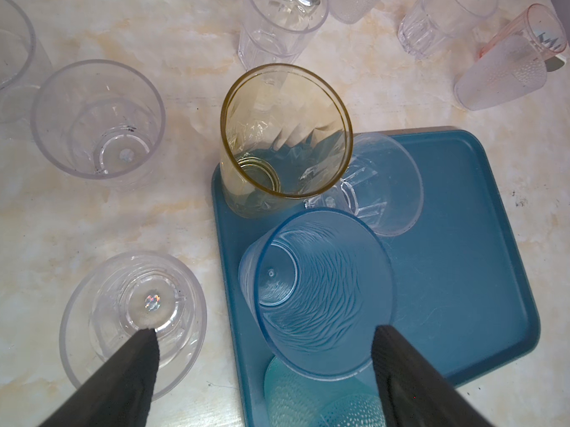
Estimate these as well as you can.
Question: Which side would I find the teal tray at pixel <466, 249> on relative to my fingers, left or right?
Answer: Right.

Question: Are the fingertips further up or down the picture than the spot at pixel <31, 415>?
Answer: Up.

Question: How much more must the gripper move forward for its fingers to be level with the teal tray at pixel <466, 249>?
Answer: Roughly 21.8 cm.

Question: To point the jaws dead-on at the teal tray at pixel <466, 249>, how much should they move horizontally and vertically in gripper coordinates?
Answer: 25.6 cm to the right and 13.7 cm down.

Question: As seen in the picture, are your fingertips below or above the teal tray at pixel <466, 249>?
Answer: Below.

